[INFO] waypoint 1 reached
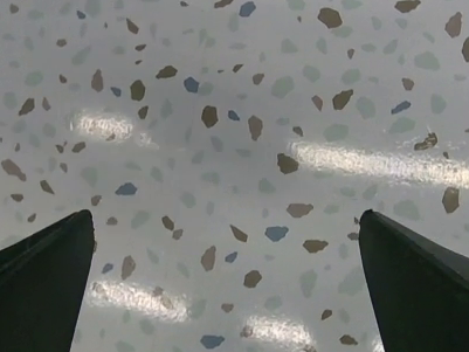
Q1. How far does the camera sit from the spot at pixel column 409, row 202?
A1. 35.7 cm

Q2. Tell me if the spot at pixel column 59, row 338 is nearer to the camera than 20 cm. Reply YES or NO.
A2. YES

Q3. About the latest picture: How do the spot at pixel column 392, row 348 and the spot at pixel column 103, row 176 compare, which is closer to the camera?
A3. The spot at pixel column 392, row 348

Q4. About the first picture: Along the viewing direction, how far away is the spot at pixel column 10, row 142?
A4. 42.6 cm

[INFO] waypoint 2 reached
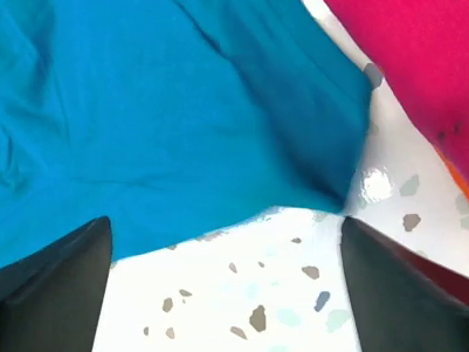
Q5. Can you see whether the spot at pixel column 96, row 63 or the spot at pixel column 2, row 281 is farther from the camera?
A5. The spot at pixel column 96, row 63

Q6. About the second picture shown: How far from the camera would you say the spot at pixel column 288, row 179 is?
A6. 26.8 cm

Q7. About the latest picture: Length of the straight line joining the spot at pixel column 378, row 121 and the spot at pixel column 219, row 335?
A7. 18.1 cm

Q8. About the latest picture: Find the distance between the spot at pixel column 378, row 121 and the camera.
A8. 24.3 cm

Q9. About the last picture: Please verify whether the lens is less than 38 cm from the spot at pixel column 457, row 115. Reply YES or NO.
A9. YES

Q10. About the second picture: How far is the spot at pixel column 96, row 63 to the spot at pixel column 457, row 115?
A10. 21.2 cm

